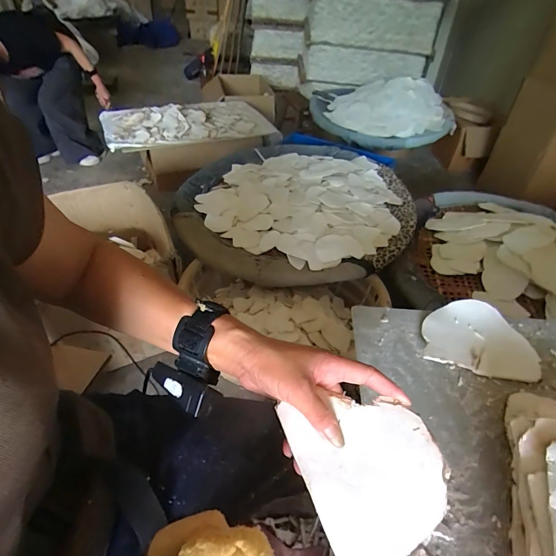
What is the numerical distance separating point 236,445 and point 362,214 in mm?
934

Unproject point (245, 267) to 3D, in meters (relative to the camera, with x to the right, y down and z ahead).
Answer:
(-0.095, -0.029, 0.992)

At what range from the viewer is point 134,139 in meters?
1.770

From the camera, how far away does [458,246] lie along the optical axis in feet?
3.523

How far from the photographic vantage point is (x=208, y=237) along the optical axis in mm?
1137

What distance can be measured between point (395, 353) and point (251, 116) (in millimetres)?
2049

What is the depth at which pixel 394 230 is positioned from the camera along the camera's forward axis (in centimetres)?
112.0

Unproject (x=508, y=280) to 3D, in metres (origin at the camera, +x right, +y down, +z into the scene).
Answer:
(0.638, 0.008, 0.925)

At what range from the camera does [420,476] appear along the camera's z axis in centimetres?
26.0

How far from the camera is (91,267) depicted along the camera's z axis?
0.325m

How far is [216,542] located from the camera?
0.194 meters

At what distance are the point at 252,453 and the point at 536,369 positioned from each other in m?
0.394

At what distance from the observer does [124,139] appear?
69.16 inches

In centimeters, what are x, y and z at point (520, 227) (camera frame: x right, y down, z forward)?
(72.3, -14.9, 100.3)

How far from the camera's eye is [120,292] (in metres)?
0.323

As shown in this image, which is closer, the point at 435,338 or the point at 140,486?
the point at 140,486

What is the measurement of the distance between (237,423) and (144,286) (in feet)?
0.751

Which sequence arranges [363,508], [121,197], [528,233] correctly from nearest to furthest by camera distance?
[363,508] < [528,233] < [121,197]

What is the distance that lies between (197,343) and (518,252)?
981 mm

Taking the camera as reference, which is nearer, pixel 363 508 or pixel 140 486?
pixel 363 508

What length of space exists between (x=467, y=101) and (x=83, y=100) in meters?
2.467

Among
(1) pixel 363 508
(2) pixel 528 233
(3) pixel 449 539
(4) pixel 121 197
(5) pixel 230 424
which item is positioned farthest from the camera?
(4) pixel 121 197

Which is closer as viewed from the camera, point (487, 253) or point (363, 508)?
point (363, 508)
